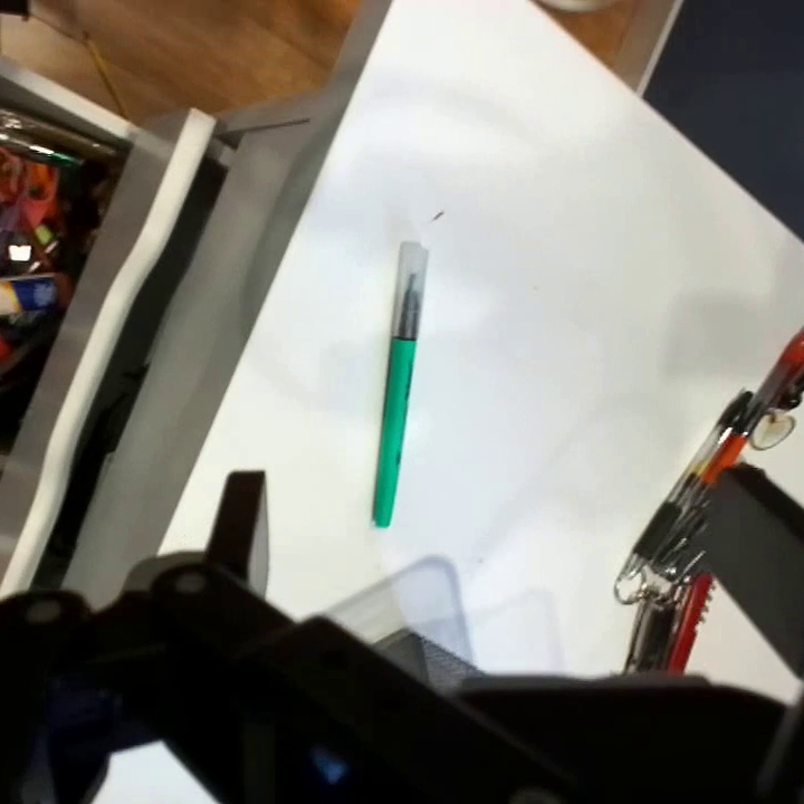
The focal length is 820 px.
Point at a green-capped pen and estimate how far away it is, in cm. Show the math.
Pixel: (410, 255)
Edge pixels: (385, 526), (414, 242)
Apparent size = sqrt((414 - 385)^2 + (526 - 242)^2) = 285 px
True size ≈ 13.6 cm
Depth = focal length * true size / apparent size = 820 * 13.6 / 285 = 39.1 cm
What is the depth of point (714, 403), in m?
0.51
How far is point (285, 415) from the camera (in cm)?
36.7
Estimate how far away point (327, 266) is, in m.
0.36
